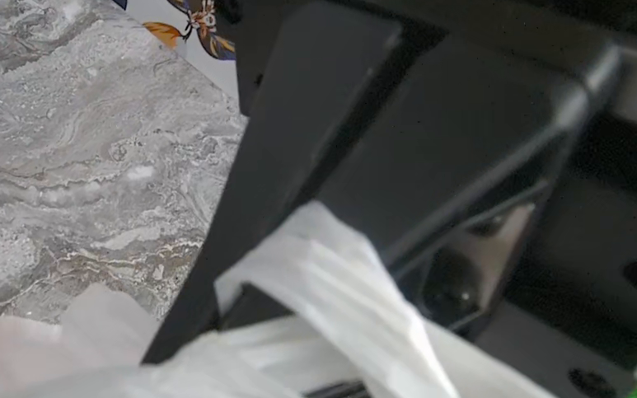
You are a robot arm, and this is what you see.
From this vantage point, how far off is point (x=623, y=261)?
roughly 4.5in
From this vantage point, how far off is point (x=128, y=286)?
roughly 15.1in
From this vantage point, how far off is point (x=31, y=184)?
roughly 14.6in
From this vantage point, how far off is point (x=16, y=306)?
roughly 12.2in
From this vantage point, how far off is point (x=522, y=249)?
roughly 4.8in
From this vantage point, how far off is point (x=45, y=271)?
roughly 13.4in
